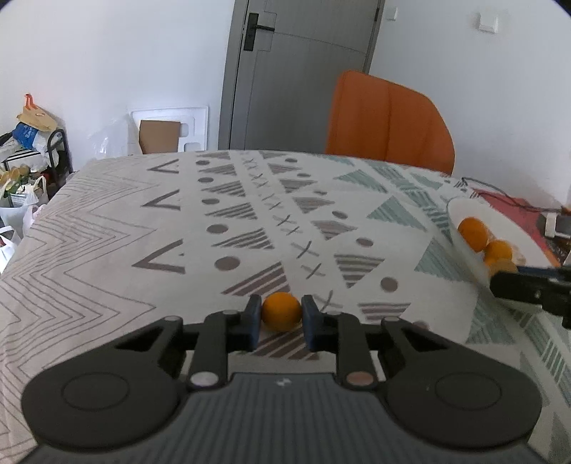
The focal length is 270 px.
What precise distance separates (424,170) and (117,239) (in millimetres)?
539

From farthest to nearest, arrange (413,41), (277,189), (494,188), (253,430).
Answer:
(413,41)
(494,188)
(277,189)
(253,430)

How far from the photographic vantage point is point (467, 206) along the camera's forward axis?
306 mm

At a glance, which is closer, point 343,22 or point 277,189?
point 277,189

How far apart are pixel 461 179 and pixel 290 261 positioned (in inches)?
23.31

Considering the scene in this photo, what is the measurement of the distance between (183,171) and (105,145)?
1.234 metres

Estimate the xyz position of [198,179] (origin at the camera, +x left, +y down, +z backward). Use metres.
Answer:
(0.100, -0.070, -0.296)

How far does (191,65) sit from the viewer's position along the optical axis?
1.168 m

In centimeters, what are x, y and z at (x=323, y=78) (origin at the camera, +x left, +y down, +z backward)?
(-24.5, -98.1, -140.2)

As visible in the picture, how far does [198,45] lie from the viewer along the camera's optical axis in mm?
1103

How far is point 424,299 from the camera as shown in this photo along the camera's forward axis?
0.669 ft

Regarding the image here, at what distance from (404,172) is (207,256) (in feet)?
1.292

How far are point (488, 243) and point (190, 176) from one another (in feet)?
1.228

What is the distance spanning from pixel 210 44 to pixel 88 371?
1566 millimetres

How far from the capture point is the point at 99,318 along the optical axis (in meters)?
0.139

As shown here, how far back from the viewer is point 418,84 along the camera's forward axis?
1.067 m

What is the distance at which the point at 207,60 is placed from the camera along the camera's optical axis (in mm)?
1178

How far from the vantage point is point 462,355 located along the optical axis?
0.197ft

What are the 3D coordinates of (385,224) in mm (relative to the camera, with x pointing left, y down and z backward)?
(-113, -16, -280)

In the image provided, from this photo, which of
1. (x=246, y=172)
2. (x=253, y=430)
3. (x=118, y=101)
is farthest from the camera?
(x=118, y=101)

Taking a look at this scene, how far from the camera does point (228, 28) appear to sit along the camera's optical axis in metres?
1.081

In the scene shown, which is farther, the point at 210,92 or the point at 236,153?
the point at 210,92

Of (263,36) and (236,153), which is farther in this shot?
(263,36)
